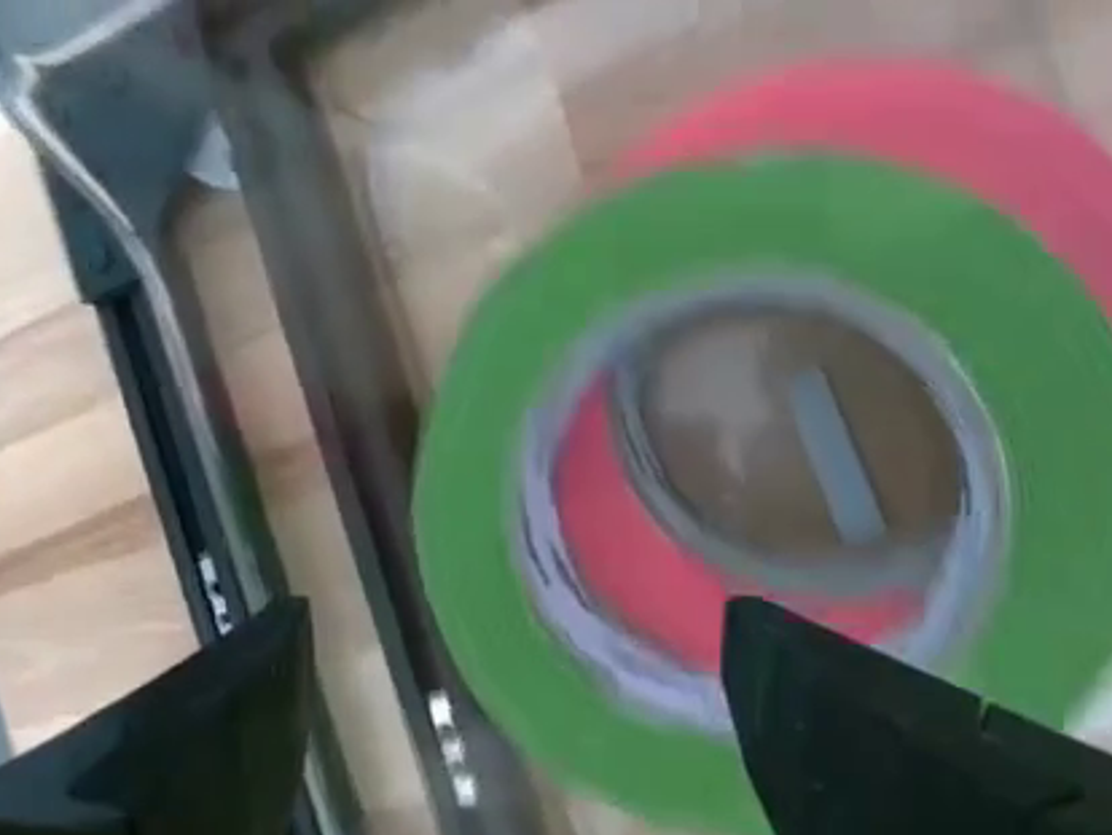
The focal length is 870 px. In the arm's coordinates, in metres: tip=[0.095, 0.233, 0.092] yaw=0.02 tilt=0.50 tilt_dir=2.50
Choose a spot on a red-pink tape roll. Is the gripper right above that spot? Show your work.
Red-pink tape roll: at (1086, 189)
Going straight down, the gripper lands at: (649, 566)
Offset right in the picture ≈ 0.075 m
Offset up in the picture ≈ 0.071 m
Picture right, in the arm's axes = (cos(yaw), sin(yaw)) = (cos(0.02), sin(0.02)) = (1.000, 0.020)
Picture up, in the arm's axes = (-sin(yaw), cos(yaw)) = (-0.020, 1.000)
Move = offset right · picture right + offset up · picture up = 0.075 · (1.000, 0.020) + 0.071 · (-0.020, 1.000) = (0.074, 0.072) m
Goal = tip + move = (0.095, 0.233) + (0.074, 0.072) = (0.169, 0.305) m
Distance to move = √(0.074² + 0.072²) = 0.103 m
Lined up (within 0.02 m)? 0.103 ≥ 0.02, so no
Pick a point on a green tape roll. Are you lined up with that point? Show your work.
Green tape roll: at (791, 457)
Going straight down, the gripper lands at: (649, 566)
Offset right in the picture ≈ 0.027 m
Offset up in the picture ≈ 0.023 m
Picture right, in the arm's axes = (cos(yaw), sin(yaw)) = (cos(0.02), sin(0.02)) = (1.000, 0.020)
Picture up, in the arm's axes = (-sin(yaw), cos(yaw)) = (-0.020, 1.000)
Move = offset right · picture right + offset up · picture up = 0.027 · (1.000, 0.020) + 0.023 · (-0.020, 1.000) = (0.027, 0.024) m
Goal = tip + move = (0.095, 0.233) + (0.027, 0.024) = (0.122, 0.257) m
Distance to move = √(0.027² + 0.024²) = 0.036 m
Lined up (within 0.02 m)? 0.036 ≥ 0.02, so no
